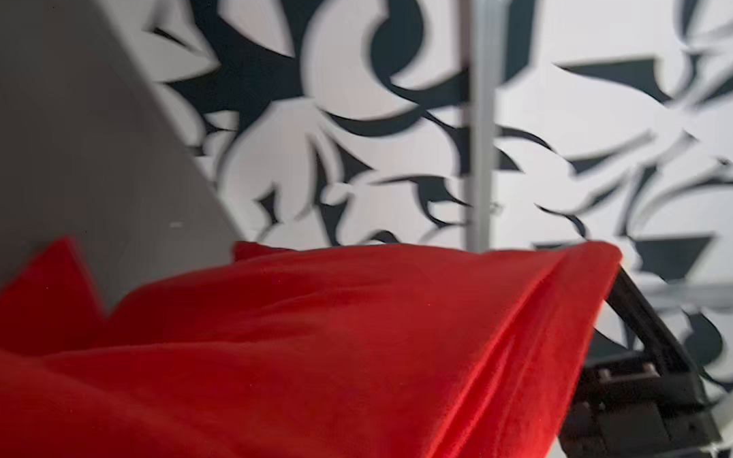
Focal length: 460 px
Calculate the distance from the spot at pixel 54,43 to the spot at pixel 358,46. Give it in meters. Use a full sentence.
The spot at pixel 54,43 and the spot at pixel 358,46 sit about 0.32 meters from each other.

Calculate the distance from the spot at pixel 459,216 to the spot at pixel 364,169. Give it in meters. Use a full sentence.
The spot at pixel 459,216 and the spot at pixel 364,169 sit about 0.19 meters from each other.

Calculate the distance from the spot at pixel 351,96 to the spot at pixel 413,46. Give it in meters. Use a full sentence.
The spot at pixel 351,96 and the spot at pixel 413,46 sit about 0.10 meters from each other.

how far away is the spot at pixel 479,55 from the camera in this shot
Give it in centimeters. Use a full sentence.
The camera is separated from the spot at pixel 479,55 by 55 centimeters.

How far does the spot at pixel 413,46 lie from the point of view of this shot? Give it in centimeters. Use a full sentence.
From where the picture was taken, the spot at pixel 413,46 is about 58 centimeters away.

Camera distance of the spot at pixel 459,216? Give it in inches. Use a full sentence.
The distance from the camera to the spot at pixel 459,216 is 31 inches.

